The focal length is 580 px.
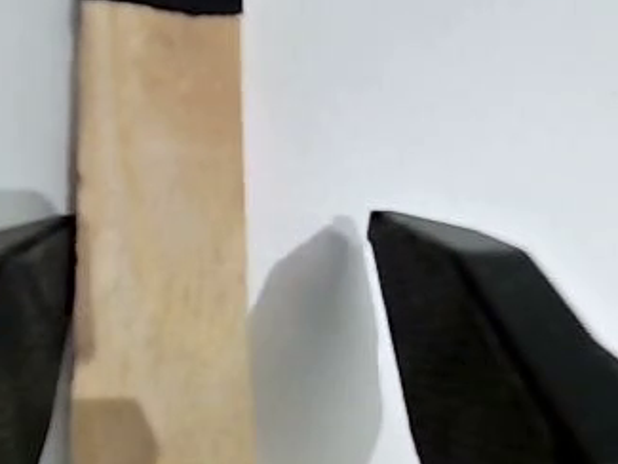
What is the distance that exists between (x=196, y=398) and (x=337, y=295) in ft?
0.104

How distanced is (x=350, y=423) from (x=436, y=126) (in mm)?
56

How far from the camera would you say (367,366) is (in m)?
0.104

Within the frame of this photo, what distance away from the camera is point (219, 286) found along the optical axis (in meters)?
0.091

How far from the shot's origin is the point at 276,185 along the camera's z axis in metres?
0.105

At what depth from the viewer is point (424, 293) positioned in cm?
8.2

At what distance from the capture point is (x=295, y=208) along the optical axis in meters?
0.105

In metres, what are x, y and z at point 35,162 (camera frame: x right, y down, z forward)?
(-0.048, -0.012, 0.095)

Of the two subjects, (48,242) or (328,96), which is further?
(328,96)

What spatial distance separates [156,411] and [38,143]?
0.051m

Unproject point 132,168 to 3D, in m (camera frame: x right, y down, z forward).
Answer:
(-0.028, -0.010, 0.089)

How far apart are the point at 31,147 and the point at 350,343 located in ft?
0.216

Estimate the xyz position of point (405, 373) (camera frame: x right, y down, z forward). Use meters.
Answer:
(0.014, 0.020, 0.089)

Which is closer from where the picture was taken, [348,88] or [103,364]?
[103,364]

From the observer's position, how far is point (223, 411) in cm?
8.6

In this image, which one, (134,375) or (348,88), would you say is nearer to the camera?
(134,375)

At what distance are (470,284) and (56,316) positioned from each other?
5.7cm

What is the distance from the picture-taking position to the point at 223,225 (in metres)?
0.092

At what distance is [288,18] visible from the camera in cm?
11.0

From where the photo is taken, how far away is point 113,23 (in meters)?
0.091
